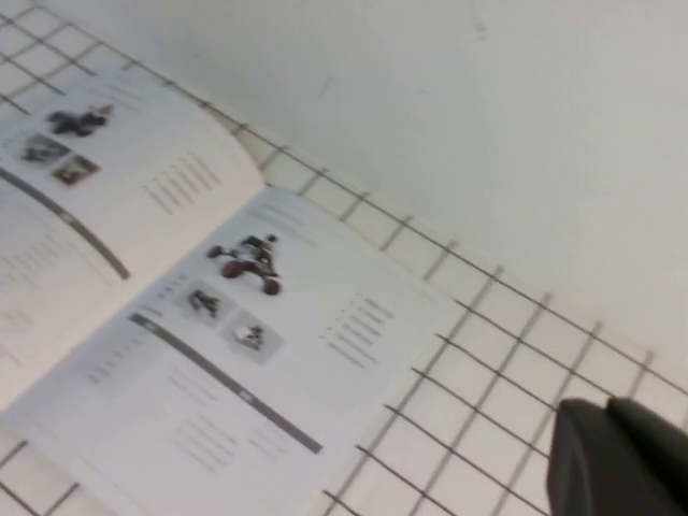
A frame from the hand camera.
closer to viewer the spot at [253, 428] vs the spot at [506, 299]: The spot at [253, 428]
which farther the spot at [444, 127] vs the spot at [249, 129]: The spot at [249, 129]
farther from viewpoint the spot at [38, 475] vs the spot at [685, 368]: The spot at [685, 368]
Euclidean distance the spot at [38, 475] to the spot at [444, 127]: 39 centimetres
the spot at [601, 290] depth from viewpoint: 56 centimetres
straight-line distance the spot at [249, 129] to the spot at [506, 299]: 30 centimetres
